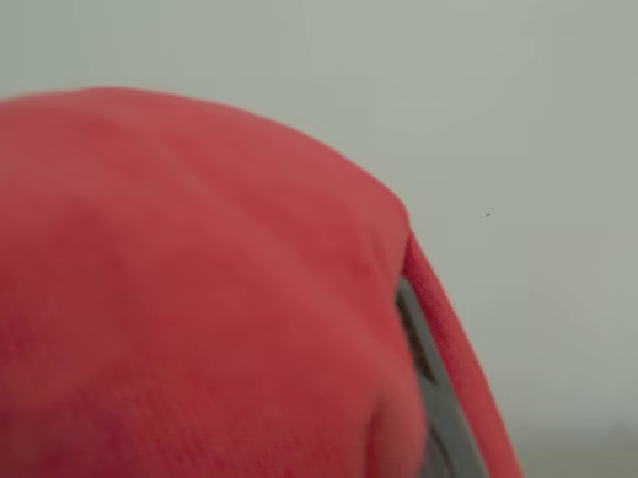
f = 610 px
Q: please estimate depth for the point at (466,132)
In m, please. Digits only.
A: 0.565
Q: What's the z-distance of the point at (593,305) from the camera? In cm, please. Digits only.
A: 71.4
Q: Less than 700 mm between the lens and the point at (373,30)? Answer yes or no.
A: Yes.
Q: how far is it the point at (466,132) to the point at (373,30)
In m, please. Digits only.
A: 0.139
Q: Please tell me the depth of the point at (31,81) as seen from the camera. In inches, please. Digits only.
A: 16.4
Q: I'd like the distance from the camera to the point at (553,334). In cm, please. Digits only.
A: 70.5
